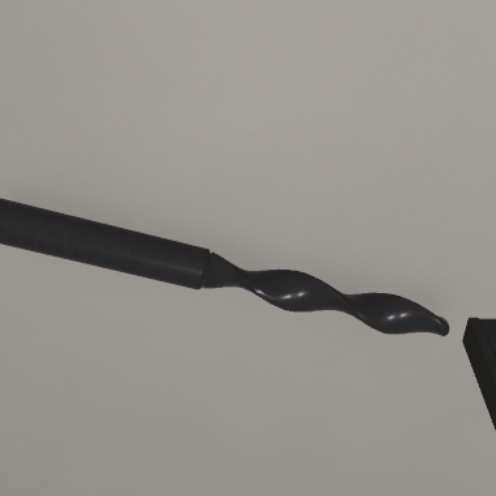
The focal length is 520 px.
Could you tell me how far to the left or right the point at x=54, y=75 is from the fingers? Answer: left by 0.028 m
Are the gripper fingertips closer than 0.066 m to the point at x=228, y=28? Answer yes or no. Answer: yes
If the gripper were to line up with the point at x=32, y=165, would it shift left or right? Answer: left
